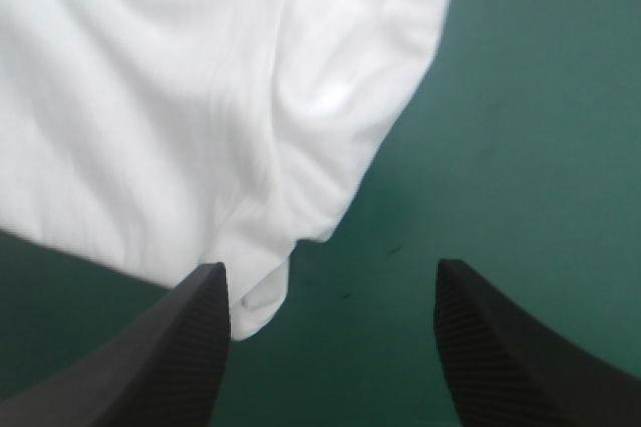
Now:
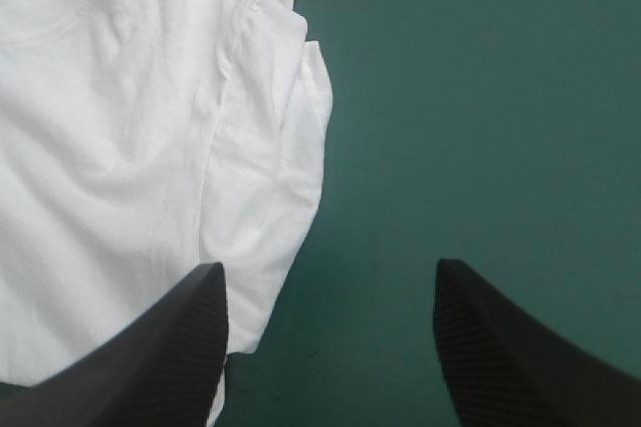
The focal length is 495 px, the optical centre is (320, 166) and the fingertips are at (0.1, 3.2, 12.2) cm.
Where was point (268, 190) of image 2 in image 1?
[367, 28]
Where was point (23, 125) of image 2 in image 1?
out of view
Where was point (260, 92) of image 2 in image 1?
out of view
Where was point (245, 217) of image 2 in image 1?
[334, 64]
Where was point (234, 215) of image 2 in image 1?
[320, 59]
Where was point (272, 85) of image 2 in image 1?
out of view
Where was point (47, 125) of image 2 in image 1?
out of view
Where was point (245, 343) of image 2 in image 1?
[319, 229]
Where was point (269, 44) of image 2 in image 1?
out of view
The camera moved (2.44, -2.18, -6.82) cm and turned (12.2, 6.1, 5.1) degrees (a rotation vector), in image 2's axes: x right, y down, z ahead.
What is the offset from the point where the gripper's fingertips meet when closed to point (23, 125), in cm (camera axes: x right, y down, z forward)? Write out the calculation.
In image 1: out of view, so can't triangulate
Estimated depth ~ 27.9 cm
Right of the camera ~ -16.5 cm
Down from the camera ~ -2.3 cm
Offset = (right, down, depth) - fingertips = (-16.5, -2.3, 27.9) - (0.1, 3.2, 12.2) = (-16.6, -5.5, 15.7) cm
Between the fingers? no
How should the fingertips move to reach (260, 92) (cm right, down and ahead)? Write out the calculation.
In image 1: out of view, so can't triangulate
Estimated depth ~ 29.8 cm
Right of the camera = (x - centre x) * depth / focal length = (260 - 320) * 29.8 / 495 = -3.6 cm
Down from the camera = (y - centre y) * depth / focal length = (92 - 166) * 29.8 / 495 = -4.5 cm
Offset = (right, down, depth) - fingertips = (-3.6, -4.5, 29.8) - (0.1, 3.2, 12.2) = (-3.7, -7.7, 17.6) cm
Between the fingers? no
